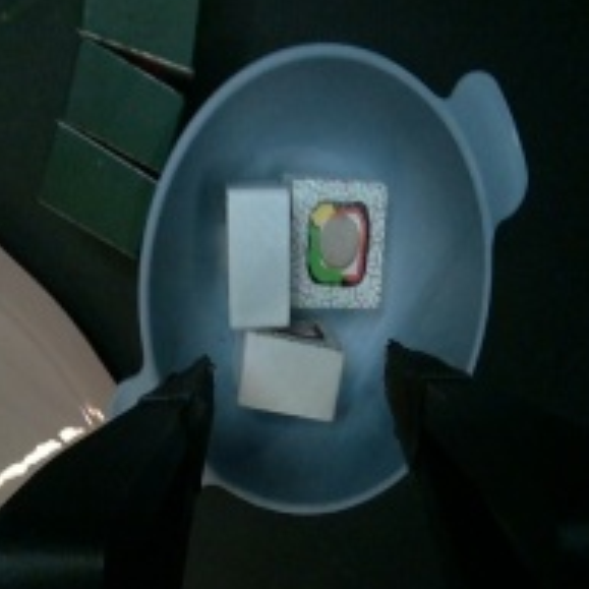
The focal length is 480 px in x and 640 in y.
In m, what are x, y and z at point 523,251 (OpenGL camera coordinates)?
(0.134, 0.019, -0.285)

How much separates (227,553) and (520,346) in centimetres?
20.1

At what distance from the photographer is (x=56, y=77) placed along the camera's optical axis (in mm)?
236

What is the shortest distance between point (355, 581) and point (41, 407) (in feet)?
0.674

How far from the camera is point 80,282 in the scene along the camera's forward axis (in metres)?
0.252

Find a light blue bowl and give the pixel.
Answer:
[434, 257]

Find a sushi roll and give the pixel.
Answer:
(337,242)

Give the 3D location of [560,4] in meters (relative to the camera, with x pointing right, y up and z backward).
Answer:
(0.144, 0.118, -0.267)

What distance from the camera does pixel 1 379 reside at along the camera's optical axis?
25.4cm

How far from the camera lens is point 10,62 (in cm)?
23.3

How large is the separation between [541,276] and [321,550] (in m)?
0.182

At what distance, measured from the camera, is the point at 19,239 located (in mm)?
245

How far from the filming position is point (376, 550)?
0.301 meters

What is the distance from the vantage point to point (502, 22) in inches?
10.37

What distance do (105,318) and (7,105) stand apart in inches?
3.67

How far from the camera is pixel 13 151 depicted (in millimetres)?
239
